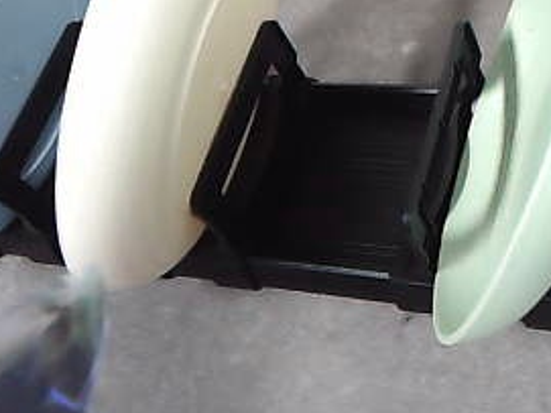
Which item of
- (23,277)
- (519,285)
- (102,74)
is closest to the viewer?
(519,285)

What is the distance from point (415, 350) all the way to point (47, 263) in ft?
0.733

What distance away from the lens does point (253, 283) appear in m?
0.458

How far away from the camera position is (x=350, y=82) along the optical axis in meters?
0.503

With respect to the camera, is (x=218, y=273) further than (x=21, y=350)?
Yes

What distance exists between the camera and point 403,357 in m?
0.412

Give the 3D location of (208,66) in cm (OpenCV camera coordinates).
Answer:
(-2.7, -5.7, 37.1)

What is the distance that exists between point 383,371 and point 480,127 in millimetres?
122

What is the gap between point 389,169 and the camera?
1.508 feet

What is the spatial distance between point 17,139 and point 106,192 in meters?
0.159

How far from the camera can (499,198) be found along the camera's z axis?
16.17 inches

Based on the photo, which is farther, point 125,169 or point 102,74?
point 125,169

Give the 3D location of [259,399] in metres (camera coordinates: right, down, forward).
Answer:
(-0.007, 0.088, 0.433)

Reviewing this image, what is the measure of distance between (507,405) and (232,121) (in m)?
0.173

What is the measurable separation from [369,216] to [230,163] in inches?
2.95

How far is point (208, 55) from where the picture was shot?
0.366 m

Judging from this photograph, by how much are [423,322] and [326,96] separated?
13.6 centimetres

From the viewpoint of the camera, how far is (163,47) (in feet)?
1.077

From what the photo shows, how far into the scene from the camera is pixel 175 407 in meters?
0.450

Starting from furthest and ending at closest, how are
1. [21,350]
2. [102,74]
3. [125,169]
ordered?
[125,169], [102,74], [21,350]

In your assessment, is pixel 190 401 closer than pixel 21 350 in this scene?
No

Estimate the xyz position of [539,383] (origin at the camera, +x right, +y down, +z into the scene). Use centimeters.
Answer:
(11.0, 7.4, 37.9)

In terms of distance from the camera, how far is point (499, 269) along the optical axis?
26.6cm
